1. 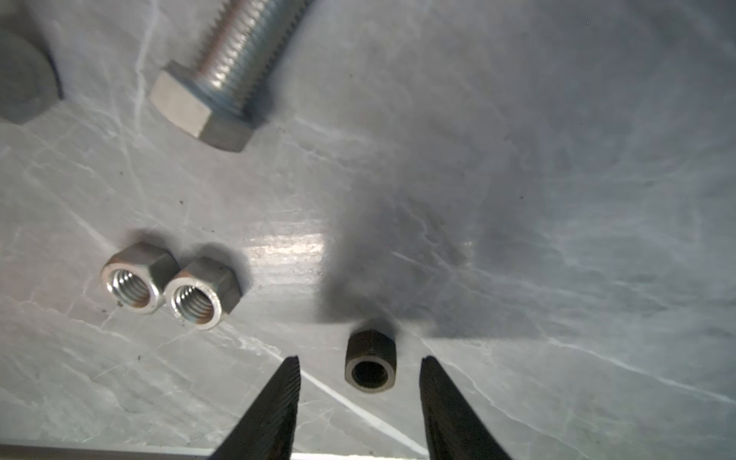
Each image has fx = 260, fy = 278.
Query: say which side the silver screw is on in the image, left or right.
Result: left
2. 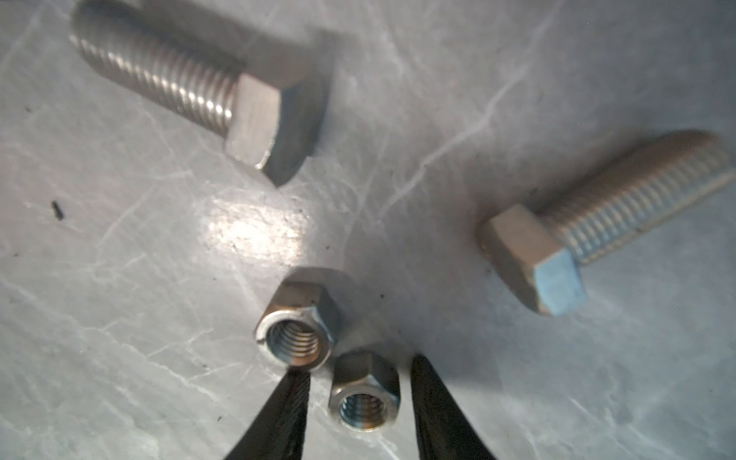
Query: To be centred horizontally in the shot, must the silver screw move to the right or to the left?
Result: left
